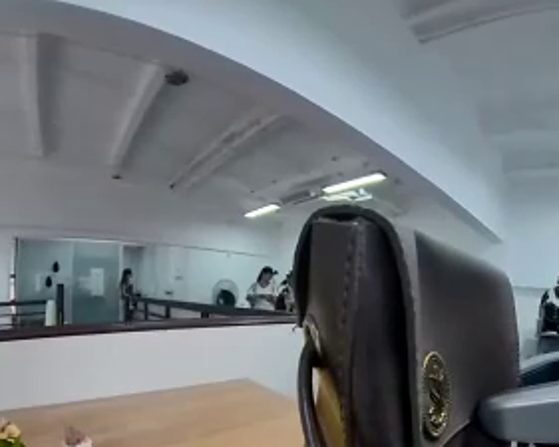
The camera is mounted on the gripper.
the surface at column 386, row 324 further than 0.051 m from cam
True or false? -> true
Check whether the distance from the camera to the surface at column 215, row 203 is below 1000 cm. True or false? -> true
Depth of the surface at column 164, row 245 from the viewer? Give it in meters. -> approx. 6.88 m
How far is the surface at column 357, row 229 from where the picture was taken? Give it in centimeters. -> approx. 10 cm
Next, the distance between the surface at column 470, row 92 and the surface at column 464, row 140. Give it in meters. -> approx. 0.58 m
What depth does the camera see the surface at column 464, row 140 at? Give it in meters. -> approx. 2.95 m
